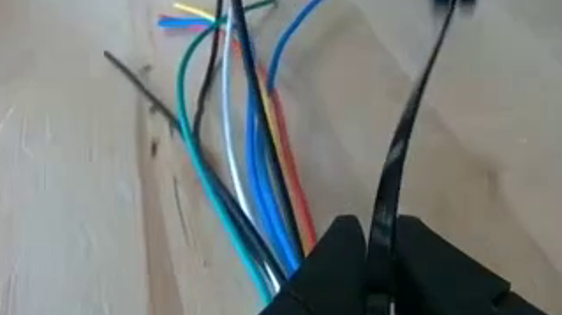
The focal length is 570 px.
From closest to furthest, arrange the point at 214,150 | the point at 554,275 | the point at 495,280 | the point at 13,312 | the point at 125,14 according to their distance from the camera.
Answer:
the point at 495,280 < the point at 554,275 < the point at 13,312 < the point at 214,150 < the point at 125,14

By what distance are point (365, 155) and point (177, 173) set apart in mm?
62

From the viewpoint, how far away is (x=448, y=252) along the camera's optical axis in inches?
3.37

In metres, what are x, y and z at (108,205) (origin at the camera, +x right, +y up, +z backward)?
(-0.055, -0.015, -0.189)

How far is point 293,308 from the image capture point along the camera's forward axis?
6.9 cm

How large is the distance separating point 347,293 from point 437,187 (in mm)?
92

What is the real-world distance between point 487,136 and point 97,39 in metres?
0.18

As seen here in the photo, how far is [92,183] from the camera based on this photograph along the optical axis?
198mm

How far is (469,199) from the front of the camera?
0.15 metres

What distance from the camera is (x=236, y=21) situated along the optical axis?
23.8cm

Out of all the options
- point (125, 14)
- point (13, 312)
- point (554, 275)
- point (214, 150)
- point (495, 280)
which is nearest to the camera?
point (495, 280)

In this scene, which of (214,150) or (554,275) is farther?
(214,150)

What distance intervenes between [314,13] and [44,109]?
4.54 inches

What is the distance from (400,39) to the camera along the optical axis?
204 mm

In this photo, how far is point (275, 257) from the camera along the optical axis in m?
0.16

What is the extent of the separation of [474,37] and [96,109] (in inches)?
5.69

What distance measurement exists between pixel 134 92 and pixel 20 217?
6.3 cm

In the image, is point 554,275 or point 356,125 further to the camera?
point 356,125

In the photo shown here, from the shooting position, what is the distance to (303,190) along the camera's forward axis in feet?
0.56

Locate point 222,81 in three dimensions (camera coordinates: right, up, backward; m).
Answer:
(-0.021, 0.029, -0.216)

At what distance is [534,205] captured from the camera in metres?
0.14

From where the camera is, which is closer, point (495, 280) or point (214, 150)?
point (495, 280)

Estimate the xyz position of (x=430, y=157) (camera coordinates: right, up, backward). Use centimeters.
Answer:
(4.4, 0.0, -16.5)
